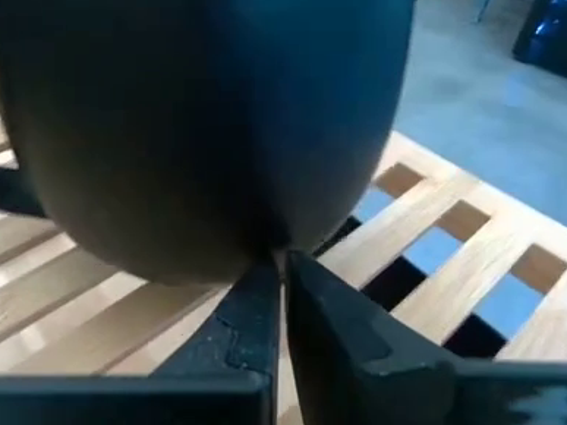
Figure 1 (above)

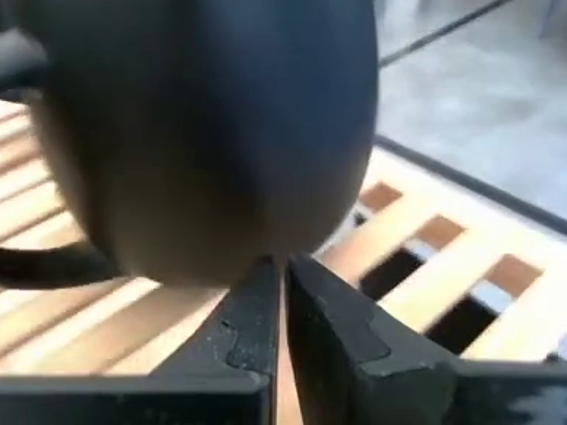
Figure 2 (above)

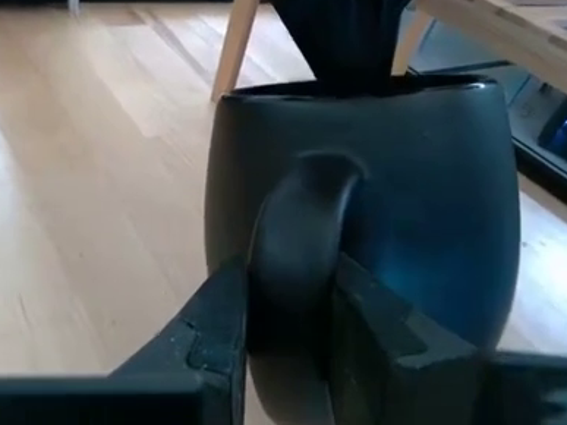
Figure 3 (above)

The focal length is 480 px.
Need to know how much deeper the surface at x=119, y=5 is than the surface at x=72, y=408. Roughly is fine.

476 mm.

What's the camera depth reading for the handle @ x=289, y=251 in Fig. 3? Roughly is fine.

95 mm.

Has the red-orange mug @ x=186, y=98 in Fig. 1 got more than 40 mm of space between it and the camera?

Yes.

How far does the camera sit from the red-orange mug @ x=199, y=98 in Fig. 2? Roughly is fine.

94 mm.

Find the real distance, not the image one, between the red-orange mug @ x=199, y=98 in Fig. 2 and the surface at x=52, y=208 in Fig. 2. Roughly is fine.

129 mm.

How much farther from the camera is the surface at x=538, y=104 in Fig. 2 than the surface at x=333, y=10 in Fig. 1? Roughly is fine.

1983 mm.

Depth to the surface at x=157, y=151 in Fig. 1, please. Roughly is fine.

87 mm.

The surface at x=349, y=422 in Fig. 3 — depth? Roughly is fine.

78 mm.

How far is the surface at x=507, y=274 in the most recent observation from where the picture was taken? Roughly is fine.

128 mm.

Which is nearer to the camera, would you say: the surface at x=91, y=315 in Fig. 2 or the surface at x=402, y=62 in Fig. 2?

The surface at x=91, y=315 in Fig. 2.

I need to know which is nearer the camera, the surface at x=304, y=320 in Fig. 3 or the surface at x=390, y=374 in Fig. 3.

The surface at x=390, y=374 in Fig. 3.

